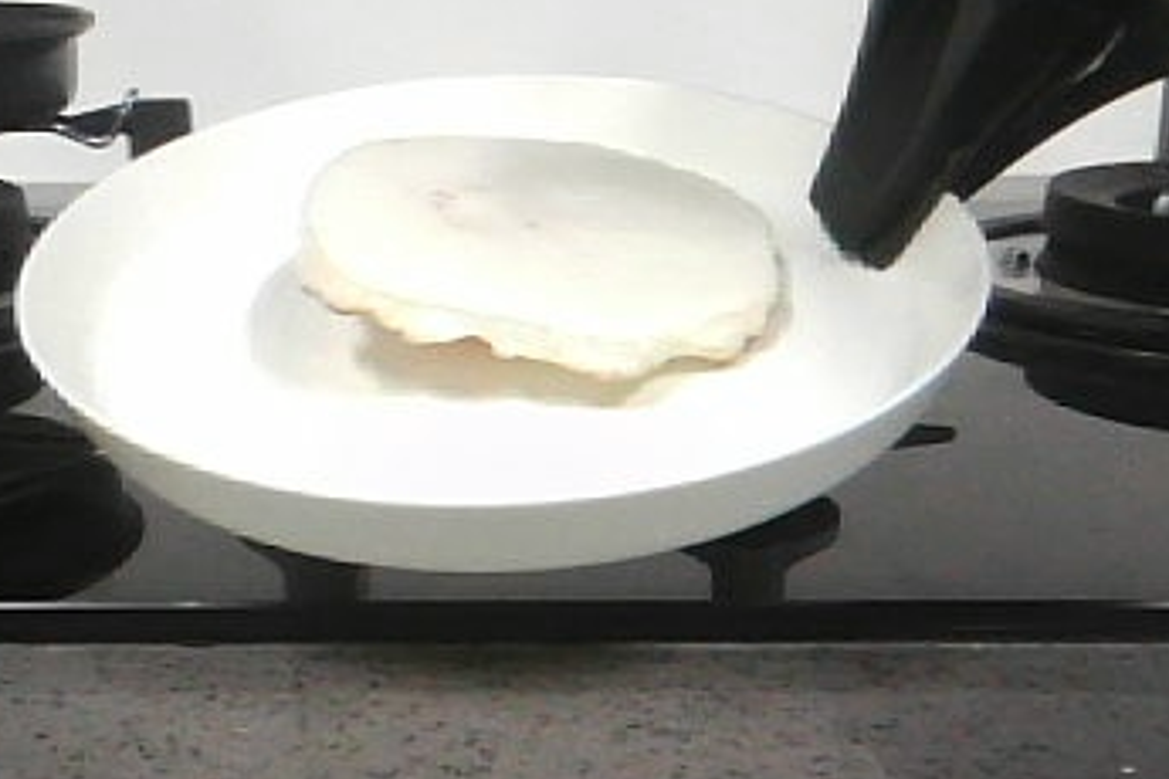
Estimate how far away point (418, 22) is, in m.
0.763
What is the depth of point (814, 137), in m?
0.367
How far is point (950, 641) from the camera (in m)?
0.308
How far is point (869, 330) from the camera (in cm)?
32.7
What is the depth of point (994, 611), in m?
0.310
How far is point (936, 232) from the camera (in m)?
0.331
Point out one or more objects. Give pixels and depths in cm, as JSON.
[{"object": "fried egg", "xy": [608, 238], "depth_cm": 53.6}, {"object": "white round plate", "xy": [503, 323], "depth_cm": 29.7}]
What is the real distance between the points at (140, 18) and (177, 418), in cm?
52.4
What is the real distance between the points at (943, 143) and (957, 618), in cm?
9.5
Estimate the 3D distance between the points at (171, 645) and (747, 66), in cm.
55.4
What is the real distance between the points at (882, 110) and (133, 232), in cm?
15.9
